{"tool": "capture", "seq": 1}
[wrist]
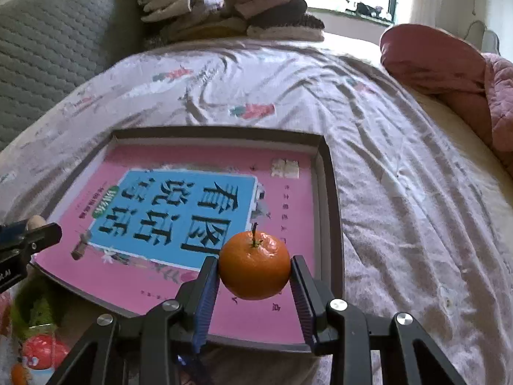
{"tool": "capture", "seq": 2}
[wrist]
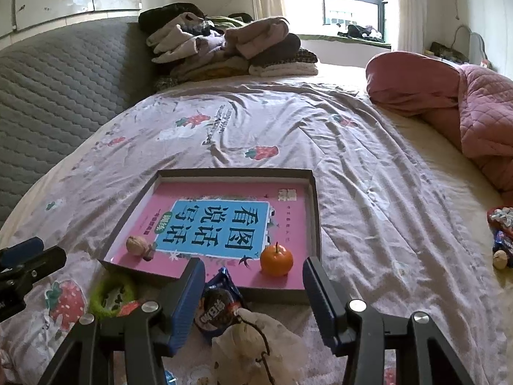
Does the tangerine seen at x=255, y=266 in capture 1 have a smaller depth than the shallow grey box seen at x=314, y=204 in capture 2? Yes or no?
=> Yes.
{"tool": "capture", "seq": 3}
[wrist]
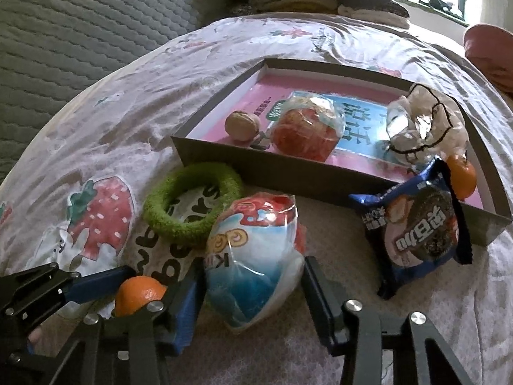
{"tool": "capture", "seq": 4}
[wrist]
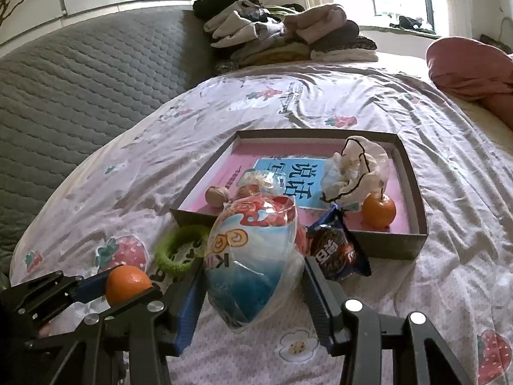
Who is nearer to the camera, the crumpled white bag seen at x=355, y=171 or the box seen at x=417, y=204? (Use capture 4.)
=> The box.
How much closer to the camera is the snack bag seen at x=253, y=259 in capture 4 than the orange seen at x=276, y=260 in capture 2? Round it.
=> 6 inches.
